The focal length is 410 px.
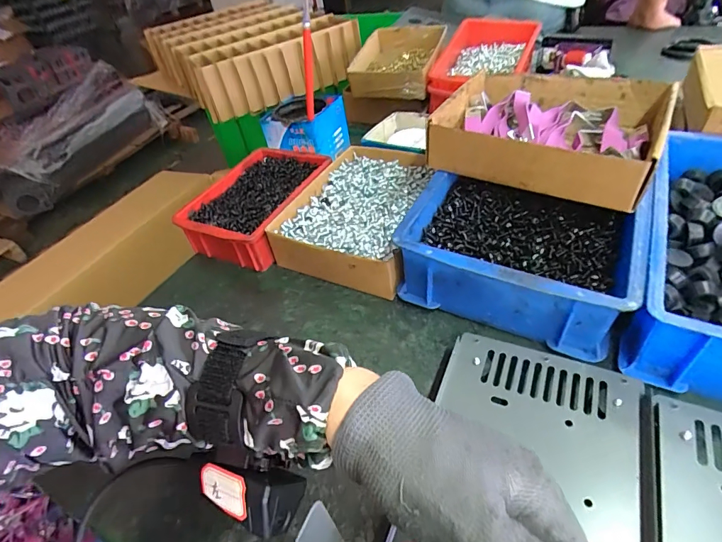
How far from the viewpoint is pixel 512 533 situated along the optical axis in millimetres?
148

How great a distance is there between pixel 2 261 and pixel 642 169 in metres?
2.708

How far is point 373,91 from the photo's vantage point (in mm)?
703

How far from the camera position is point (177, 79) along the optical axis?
3.264 feet

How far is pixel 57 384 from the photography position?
8.88 inches

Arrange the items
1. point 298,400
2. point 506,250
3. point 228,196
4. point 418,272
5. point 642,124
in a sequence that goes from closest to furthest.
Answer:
point 298,400, point 418,272, point 506,250, point 642,124, point 228,196

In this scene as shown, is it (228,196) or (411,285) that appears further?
(228,196)

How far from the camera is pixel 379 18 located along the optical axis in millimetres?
1425

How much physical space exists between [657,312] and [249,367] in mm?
287

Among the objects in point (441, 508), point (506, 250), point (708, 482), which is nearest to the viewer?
point (441, 508)

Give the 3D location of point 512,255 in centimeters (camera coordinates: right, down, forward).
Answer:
(15.8, -1.6, 43.1)

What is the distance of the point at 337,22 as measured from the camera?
32.37 inches

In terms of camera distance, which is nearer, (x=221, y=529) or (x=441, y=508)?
(x=441, y=508)

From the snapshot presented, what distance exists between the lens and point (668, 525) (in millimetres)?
259

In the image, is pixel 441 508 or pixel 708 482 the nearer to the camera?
pixel 441 508

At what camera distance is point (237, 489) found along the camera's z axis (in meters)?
0.225

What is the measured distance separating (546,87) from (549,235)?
0.740 feet

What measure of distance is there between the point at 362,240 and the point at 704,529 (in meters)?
0.350

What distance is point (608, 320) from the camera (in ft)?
1.102

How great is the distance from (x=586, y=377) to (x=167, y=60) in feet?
3.582

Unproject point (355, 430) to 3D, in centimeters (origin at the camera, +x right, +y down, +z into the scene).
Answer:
(-0.2, 6.8, 17.6)

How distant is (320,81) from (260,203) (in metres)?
0.569

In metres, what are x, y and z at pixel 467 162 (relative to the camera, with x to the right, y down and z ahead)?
(0.113, -0.115, 0.436)
